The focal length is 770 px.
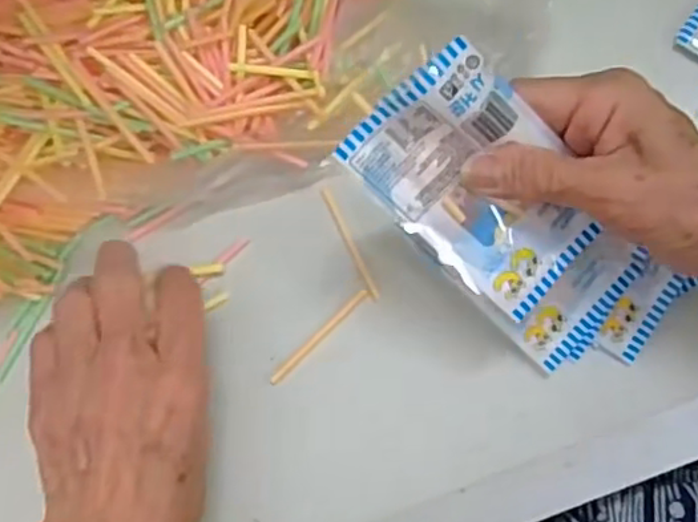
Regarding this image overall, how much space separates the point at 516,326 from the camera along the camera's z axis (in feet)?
1.178

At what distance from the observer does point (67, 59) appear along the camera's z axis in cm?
41.2

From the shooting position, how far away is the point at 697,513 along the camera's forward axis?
40.3cm

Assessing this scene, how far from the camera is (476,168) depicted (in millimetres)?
281

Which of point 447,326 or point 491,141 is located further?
point 447,326

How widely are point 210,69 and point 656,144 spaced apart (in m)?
0.239

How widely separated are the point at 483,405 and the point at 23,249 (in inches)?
9.83

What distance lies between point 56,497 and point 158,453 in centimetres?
4.2

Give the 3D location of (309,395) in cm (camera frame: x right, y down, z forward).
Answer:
(-1.7, 6.4, 39.7)

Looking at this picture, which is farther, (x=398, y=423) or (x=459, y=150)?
(x=398, y=423)

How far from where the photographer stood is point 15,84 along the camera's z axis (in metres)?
0.418

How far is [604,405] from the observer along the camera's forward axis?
36.3cm

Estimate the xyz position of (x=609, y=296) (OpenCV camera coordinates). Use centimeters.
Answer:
(12.0, 1.7, 34.4)

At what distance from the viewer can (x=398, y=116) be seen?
28.1 centimetres

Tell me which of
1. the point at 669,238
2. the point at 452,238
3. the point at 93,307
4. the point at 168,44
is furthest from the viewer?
the point at 168,44

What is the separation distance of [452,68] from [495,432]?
0.186 m

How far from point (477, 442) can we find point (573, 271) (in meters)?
0.095

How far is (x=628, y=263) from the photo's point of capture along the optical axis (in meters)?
0.339

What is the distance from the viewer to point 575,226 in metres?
0.307

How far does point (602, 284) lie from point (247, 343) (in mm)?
180

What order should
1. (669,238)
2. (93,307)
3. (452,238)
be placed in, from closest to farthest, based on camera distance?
(669,238) → (452,238) → (93,307)

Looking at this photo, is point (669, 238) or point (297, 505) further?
point (297, 505)

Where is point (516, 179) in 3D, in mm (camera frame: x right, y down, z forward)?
(62, -30, 279)
